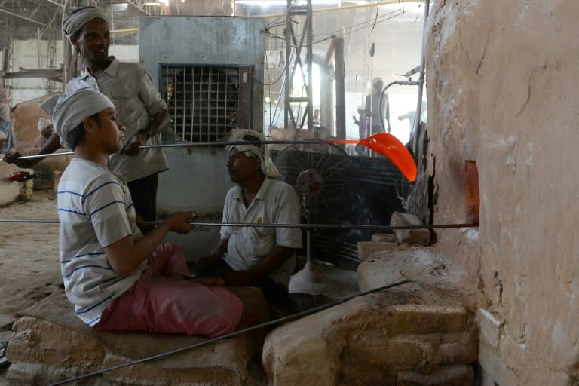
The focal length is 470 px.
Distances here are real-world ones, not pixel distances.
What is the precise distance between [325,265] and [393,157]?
299cm

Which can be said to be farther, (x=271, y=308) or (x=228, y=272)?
(x=228, y=272)

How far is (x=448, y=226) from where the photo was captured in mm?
2035

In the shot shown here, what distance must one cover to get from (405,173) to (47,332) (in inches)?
74.8

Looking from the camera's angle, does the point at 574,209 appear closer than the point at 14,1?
Yes

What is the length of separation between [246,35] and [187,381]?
352 centimetres

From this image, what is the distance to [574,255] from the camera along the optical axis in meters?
1.33

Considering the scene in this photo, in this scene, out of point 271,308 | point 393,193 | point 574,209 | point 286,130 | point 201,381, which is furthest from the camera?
point 286,130

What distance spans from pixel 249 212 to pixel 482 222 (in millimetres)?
1873

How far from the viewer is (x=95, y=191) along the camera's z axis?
6.47 ft

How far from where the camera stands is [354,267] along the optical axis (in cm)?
490

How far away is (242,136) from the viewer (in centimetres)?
359

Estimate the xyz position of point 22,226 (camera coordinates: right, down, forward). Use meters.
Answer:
(-3.91, 0.49, 6.87)

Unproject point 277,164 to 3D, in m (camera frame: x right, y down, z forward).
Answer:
(-0.13, -0.29, 4.80)

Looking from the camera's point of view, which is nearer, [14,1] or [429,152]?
[429,152]

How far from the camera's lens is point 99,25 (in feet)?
9.43

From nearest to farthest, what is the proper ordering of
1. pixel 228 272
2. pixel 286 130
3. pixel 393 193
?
1. pixel 228 272
2. pixel 393 193
3. pixel 286 130

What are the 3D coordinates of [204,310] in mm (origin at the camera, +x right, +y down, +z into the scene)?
(-385, 532, 2125)

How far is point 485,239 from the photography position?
1.98m

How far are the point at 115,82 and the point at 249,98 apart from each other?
1727 millimetres

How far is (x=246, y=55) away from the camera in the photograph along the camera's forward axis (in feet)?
15.4

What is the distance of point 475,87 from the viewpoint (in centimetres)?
213

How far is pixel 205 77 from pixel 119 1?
1561cm
